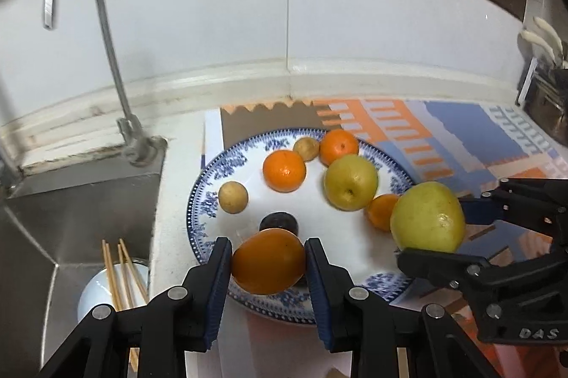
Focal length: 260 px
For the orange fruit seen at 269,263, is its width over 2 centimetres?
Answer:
yes
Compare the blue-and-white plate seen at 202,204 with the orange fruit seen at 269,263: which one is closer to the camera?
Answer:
The orange fruit is the nearer one.
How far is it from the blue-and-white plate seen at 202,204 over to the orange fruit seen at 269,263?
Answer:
Around 13.5 centimetres, point to point.
